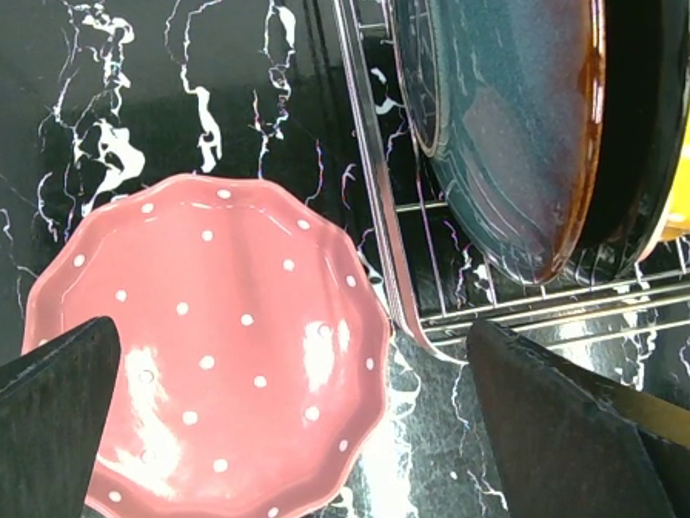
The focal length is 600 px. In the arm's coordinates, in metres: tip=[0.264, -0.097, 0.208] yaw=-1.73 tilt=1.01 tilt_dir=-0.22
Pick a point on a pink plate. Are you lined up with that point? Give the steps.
Pink plate: at (239, 299)
Where the gripper would land if lowered straight down: (267, 338)
Error right in the image ≈ -0.015 m
Error up in the image ≈ 0.021 m
Image right, in the arm's axes = (cos(yaw), sin(yaw)) = (cos(-1.73), sin(-1.73)) = (-0.159, -0.987)
Image up, in the arm's axes = (-sin(yaw), cos(yaw)) = (0.987, -0.159)
Move = error right * image right + error up * image up = -0.015 * (-0.159, -0.987) + 0.021 * (0.987, -0.159) = (0.023, 0.011) m
Target = tip + move = (0.264, -0.097) + (0.023, 0.011) = (0.287, -0.086) m
Length of the move = sqrt(0.023^2 + 0.011^2) = 0.025 m
Lined up (within 0.02 m)? 0.025 >= 0.02, so no
